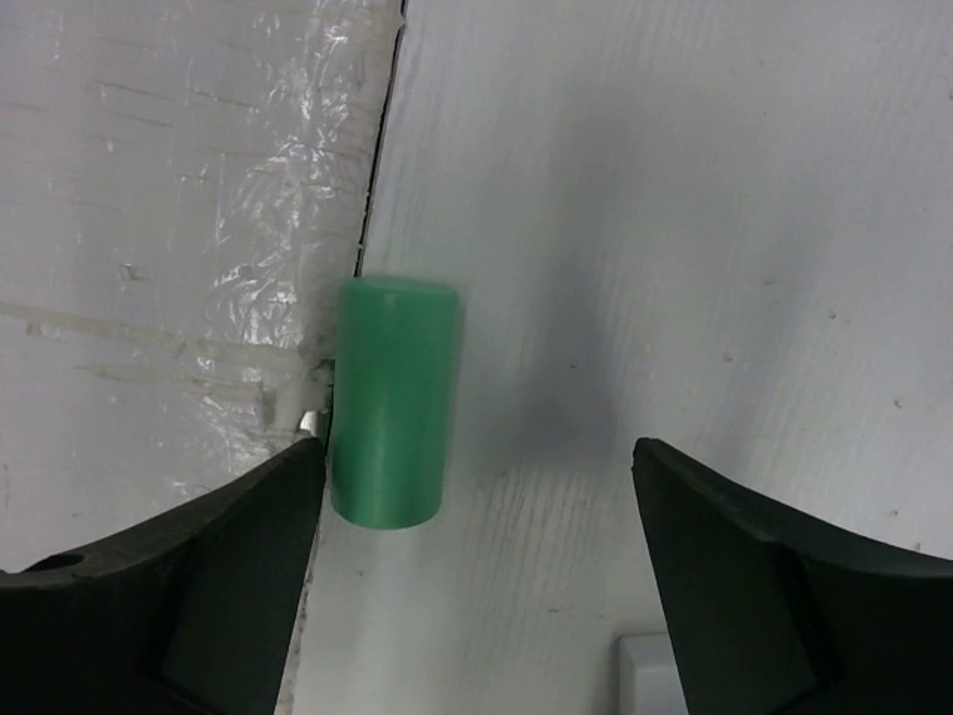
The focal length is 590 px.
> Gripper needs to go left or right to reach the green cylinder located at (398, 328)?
Left.
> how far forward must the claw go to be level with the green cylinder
0.4 in.
